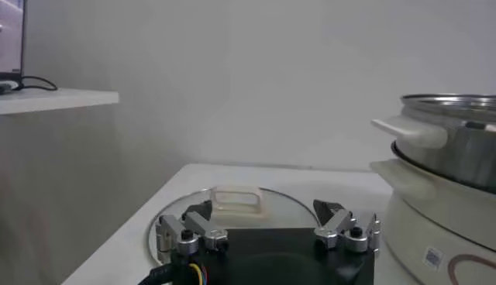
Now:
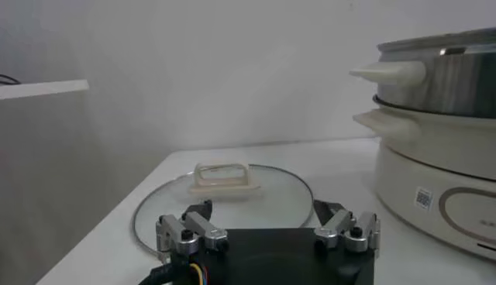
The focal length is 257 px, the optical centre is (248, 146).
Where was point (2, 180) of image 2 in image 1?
[24, 170]
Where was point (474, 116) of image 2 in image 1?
[491, 191]
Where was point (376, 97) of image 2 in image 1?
[395, 146]
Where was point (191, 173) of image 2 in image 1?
[205, 190]
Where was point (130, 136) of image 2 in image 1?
[148, 144]
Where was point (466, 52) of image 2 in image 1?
[487, 129]
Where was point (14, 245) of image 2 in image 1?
[25, 233]
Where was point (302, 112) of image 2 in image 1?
[318, 141]
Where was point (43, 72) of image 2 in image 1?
[76, 75]
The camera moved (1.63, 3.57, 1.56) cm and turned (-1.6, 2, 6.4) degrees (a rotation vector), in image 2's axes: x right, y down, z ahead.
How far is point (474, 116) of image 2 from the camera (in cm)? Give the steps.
Match in image 1: (491, 191)
Lens distortion: small
Corrected for the turn = (491, 191) rotated by (1.6, -2, -6.4) degrees = (477, 156)
Parallax in y = 156 - 116 = 40 px
Pixels from centre = 156 - 146 = 10 px
Depth = (focal length × move down - pixels from centre × move ahead) / parallax = (257 × 3.57 - 10 × 1.56) / 40 = (917.49 - 15.6) / 40 = 901.89 / 40 = 22.5 cm
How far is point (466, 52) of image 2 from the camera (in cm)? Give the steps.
Match in image 1: (487, 129)
Lens distortion: small
Corrected for the turn = (487, 129) rotated by (1.6, -2, -6.4) degrees = (468, 97)
Parallax in y = 97 - 52 = 45 px
Pixels from centre = 97 - 146 = -49 px
Depth = (focal length × move down - pixels from centre × move ahead) / parallax = (257 × 3.57 - (-49) × 1.56) / 45 = (917.49 - (-76.44)) / 45 = 993.93 / 45 = 22.1 cm
